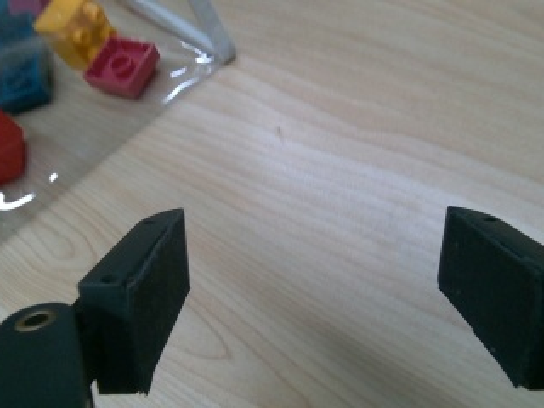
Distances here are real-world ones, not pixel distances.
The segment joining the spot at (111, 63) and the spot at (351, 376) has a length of 196 mm.
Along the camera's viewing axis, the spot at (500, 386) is 127 mm out.
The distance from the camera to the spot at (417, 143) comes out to 174 mm.
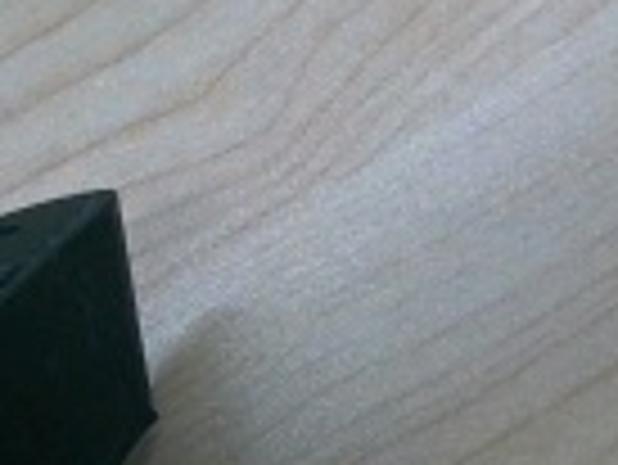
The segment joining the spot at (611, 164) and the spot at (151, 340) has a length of 52 mm.
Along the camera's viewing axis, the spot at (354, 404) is 99 mm out.
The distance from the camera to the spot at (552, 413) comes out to 94 mm.
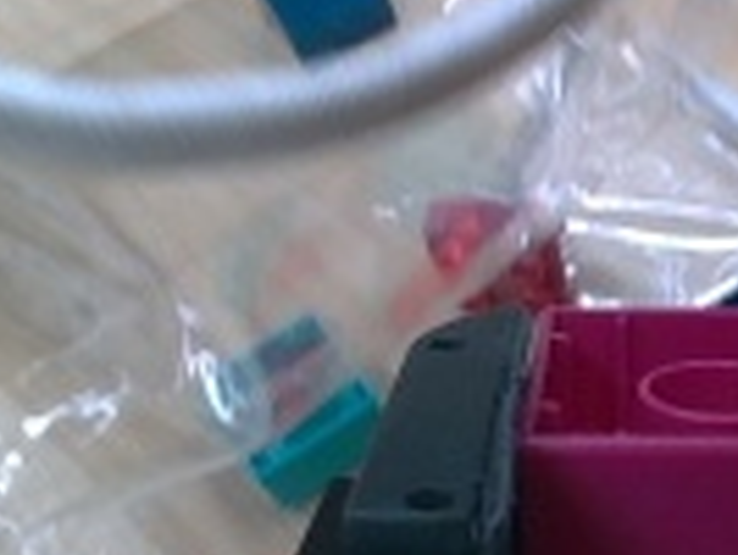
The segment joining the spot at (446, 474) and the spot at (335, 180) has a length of 265 mm.
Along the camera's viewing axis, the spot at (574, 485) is 86 mm out.
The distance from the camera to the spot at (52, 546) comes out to 301 mm.
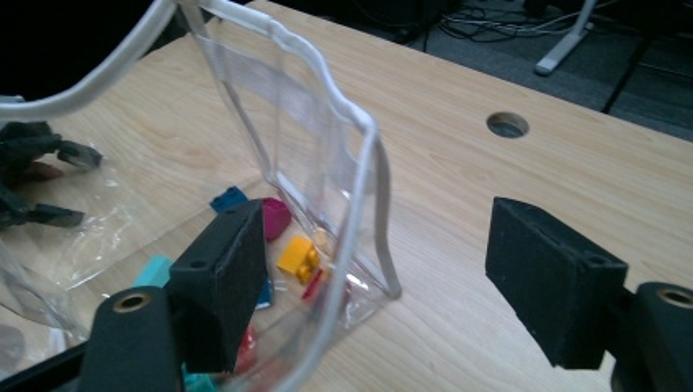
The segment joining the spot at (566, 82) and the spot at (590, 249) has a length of 1777 mm.
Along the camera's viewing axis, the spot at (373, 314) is 296 mm out.
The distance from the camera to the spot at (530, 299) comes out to 81 mm.
